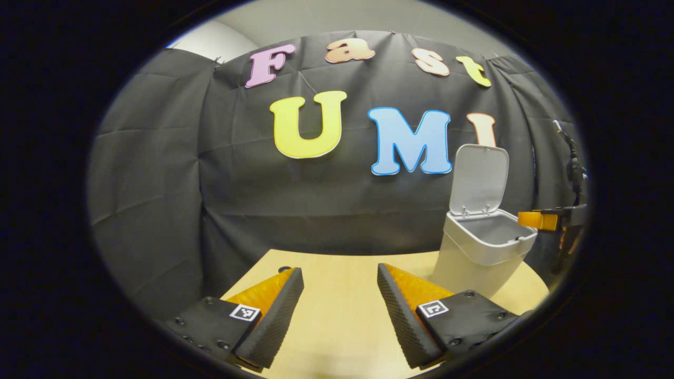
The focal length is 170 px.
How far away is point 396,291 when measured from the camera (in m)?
0.086

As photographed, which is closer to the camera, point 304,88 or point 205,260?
point 304,88

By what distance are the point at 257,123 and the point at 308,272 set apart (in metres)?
0.819

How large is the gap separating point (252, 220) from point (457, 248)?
0.886 meters

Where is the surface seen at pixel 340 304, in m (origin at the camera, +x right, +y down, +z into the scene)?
(0.015, 0.399, 0.427)

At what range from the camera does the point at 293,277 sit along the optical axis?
4.57 inches

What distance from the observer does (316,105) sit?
26.86 inches

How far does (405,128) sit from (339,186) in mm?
430

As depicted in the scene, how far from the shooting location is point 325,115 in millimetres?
687

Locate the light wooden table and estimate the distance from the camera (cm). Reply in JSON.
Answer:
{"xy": [337, 320], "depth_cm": 35.2}

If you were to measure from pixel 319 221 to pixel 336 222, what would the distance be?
8.1 centimetres

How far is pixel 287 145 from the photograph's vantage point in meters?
0.723

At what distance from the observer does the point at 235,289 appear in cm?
44.3

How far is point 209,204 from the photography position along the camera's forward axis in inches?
32.23

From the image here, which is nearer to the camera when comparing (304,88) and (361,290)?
(361,290)

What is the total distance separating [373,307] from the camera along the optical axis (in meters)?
0.398

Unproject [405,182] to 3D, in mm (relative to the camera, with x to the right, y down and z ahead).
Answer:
(315, -54, 713)

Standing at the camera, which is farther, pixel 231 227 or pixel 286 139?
pixel 231 227
